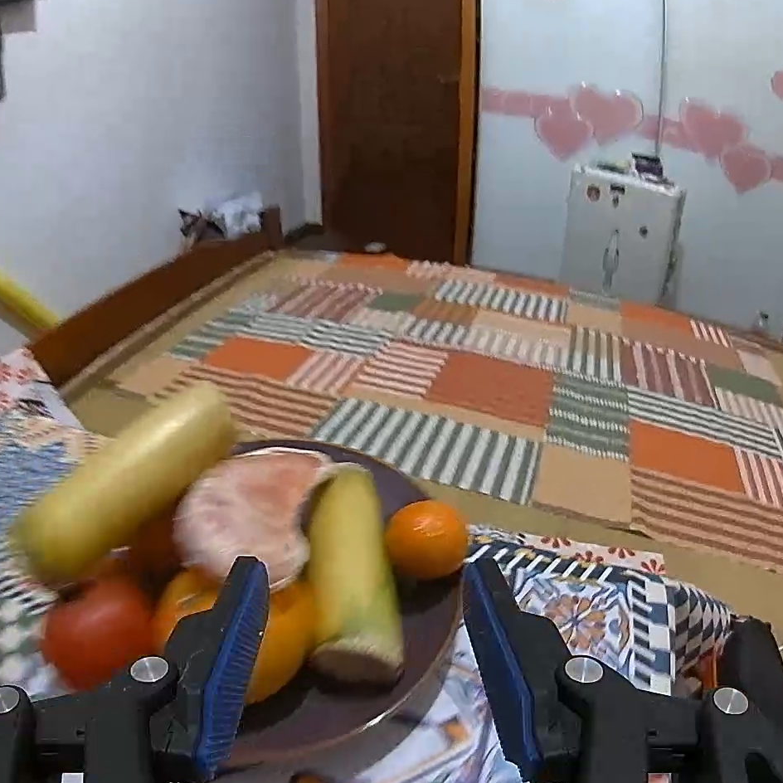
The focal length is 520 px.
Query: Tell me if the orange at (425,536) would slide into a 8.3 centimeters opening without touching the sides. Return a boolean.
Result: true
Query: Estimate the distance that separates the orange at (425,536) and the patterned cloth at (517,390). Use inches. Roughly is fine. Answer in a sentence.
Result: Measured in 3D, the distance from the orange at (425,536) to the patterned cloth at (517,390) is 23 inches.
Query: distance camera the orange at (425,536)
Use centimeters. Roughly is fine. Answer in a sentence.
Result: The camera is separated from the orange at (425,536) by 21 centimeters.
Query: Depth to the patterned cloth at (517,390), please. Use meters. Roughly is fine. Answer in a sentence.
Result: In camera coordinates, the patterned cloth at (517,390) has a depth of 0.75 meters.
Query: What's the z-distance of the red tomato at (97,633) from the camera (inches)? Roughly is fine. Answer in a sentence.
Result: In this image, the depth of the red tomato at (97,633) is roughly 6 inches.
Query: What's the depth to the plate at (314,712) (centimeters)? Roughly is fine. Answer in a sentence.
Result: In this image, the depth of the plate at (314,712) is roughly 18 centimeters.
